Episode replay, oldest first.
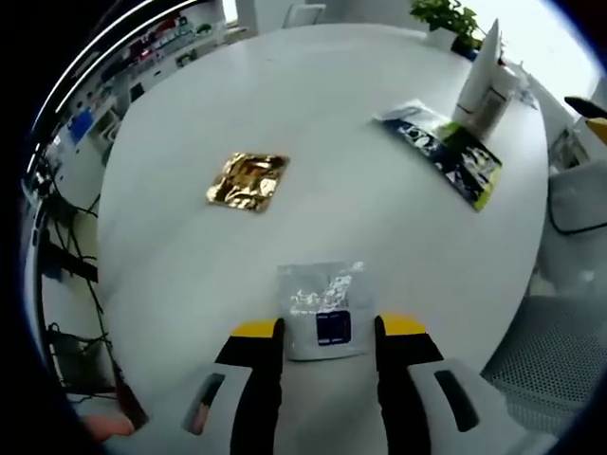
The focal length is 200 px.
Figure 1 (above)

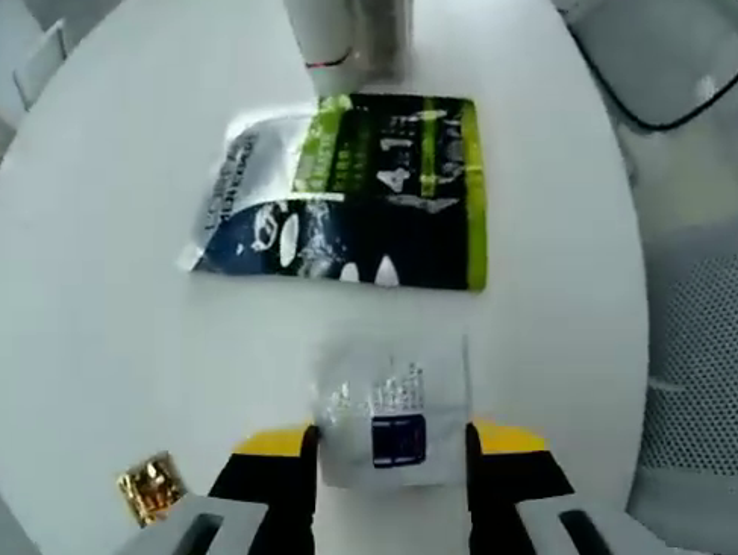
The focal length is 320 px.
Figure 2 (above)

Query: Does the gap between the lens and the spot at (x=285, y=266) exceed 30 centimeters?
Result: no
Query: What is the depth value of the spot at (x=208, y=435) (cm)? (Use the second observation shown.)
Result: 13.6
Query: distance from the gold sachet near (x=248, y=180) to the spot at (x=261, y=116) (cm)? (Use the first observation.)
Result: 10.8
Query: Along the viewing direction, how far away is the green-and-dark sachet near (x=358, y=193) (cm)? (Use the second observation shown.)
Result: 15.5
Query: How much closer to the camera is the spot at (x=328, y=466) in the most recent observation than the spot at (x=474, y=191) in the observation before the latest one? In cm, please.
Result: 4.1
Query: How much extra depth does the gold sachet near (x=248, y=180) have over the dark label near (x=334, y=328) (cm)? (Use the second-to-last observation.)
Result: 4.8
